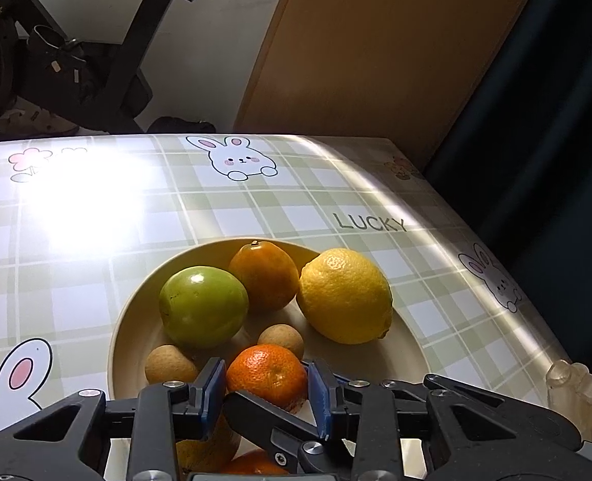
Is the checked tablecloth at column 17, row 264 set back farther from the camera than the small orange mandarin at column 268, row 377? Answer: Yes.
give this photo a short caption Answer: gripper picking fruit from a dish
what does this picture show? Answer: it shows a black gripper closing around an orange citrus fruit in a dish of mixed fruit on a bunny-print tablecloth.
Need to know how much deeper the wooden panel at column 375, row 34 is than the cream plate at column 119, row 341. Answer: 293 mm.
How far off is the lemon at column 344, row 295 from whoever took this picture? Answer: 216 mm.
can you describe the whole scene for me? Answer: a black gripper is reaching over a pale round dish of fruit and has its jaws around a small orange citrus fruit. the dish sits on a green and white checked tablecloth with cartoon bunnies, and there's a bright patch of glare on it. behind the table you can see a brown panel, a dark curtain-like fabric and some black objects.
